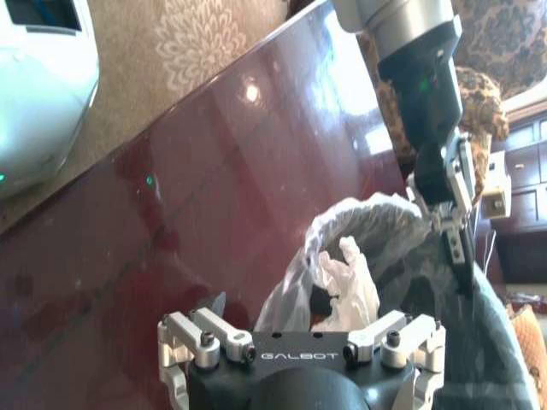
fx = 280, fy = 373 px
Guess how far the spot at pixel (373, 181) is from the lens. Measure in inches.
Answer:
approximately 36 in
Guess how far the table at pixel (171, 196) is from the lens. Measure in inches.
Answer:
approximately 17 in
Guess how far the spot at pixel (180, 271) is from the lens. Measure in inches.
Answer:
approximately 17 in
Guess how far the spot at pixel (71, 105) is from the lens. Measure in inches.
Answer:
approximately 24 in
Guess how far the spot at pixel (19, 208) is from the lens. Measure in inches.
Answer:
approximately 27 in
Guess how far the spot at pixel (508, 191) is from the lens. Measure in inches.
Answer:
approximately 84 in
